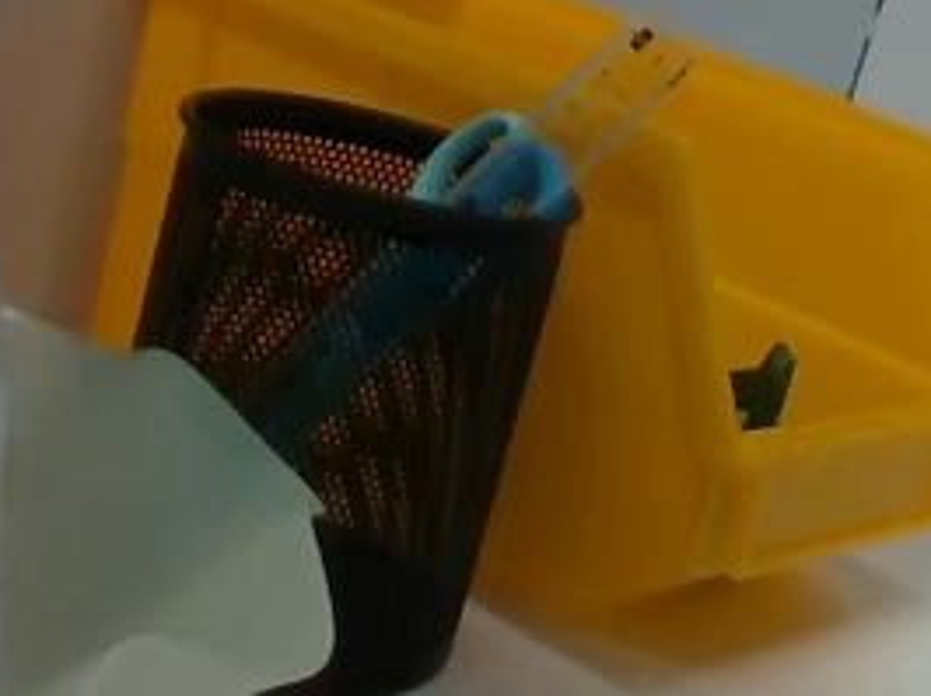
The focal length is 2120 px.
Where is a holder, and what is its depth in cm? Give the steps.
Pixel: (358, 386)
Endpoints: (178, 357), (511, 427)
Size in the image = √((511 - 178)² + (427 - 357)²) = 340 px
Physical size ≈ 6.7 cm
Distance from the camera = focal length × physical size / size in the image = 2120 × 6.7 / 340 = 41.8 cm
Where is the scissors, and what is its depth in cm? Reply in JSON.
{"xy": [488, 173], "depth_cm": 43.5}
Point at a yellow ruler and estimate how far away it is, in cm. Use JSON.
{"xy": [614, 85], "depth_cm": 43.7}
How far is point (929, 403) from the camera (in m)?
0.551
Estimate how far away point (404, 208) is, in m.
0.398
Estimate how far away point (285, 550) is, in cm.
35.3
